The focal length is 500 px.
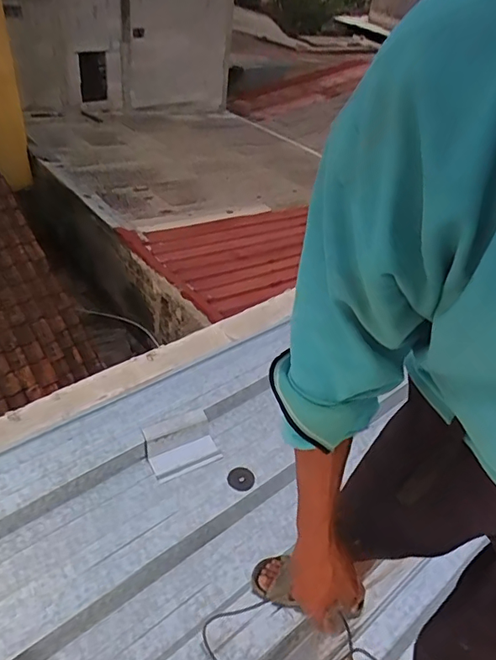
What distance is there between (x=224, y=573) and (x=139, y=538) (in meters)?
0.24

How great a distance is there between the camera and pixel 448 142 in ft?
0.80

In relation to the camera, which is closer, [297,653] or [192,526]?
[297,653]

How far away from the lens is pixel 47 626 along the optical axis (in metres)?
1.10

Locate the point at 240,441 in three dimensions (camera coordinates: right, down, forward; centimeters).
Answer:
(-2.6, 36.3, 161.4)

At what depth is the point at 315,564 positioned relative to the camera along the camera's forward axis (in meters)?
0.58

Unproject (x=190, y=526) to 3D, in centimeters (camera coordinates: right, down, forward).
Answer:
(-15.3, 52.4, 131.6)

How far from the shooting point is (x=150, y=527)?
4.297 feet

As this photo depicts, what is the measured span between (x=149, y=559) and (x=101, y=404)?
0.61 m

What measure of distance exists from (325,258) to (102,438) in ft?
4.37

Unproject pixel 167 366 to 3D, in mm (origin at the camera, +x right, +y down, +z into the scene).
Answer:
(-304, 139, 1876)

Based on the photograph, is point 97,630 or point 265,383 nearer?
point 97,630

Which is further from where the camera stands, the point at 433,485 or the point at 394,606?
the point at 394,606

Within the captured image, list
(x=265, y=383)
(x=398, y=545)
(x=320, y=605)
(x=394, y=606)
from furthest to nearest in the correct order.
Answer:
(x=265, y=383), (x=394, y=606), (x=398, y=545), (x=320, y=605)

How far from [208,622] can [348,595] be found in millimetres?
674

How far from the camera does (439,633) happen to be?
0.68 m

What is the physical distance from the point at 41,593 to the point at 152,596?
0.26 meters

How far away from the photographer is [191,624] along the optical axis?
1183 mm

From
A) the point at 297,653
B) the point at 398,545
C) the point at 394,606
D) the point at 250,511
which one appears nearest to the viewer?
the point at 398,545

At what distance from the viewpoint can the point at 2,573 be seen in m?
1.23

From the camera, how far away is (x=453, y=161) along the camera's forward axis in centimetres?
24.5

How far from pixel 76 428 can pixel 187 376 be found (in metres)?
0.42

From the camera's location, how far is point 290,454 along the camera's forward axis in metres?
1.52
